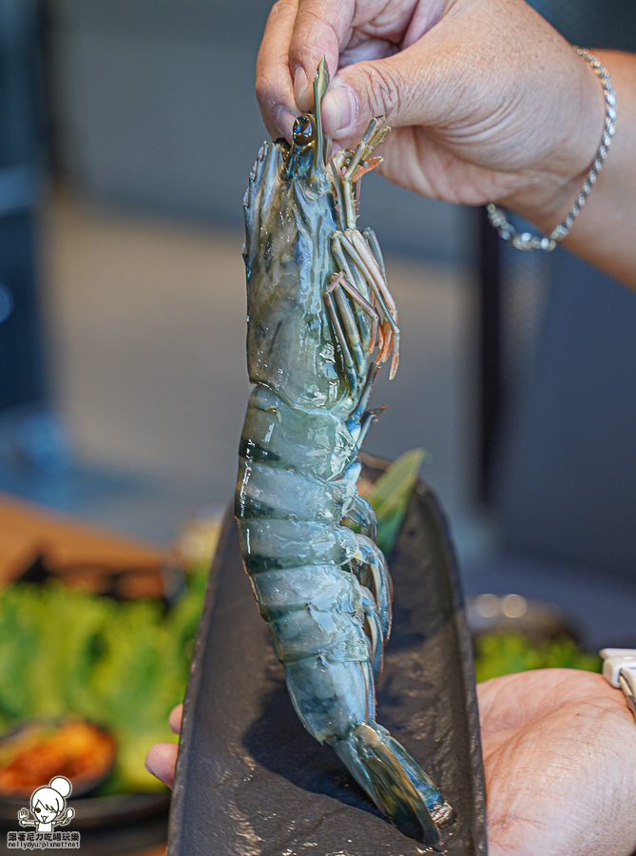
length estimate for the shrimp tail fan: 4.1 centimeters
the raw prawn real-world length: 23.6 centimeters
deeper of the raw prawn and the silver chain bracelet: the silver chain bracelet
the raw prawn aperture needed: 3.7 centimeters
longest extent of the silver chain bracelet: 7.5 centimeters
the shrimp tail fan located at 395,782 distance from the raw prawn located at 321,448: 10.2 centimeters
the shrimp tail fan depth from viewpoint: 42.6 centimeters
